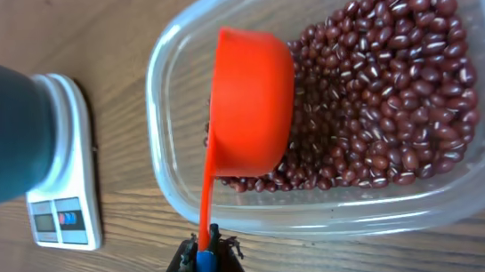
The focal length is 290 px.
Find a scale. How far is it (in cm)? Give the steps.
Pixel: (60, 200)
Opposite edges: (49, 74), (67, 248)
Apparent size = sqrt((67 - 49)^2 + (248 - 74)^2) = 175 px
Physical size ≈ 21.2 cm
Distance = focal length * physical size / apparent size = 290 * 21.2 / 175 = 35.1 cm
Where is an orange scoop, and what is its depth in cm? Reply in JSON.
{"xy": [253, 81], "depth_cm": 10.3}
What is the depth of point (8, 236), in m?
0.515
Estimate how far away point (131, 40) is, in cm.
30.3
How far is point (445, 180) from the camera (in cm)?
10.5
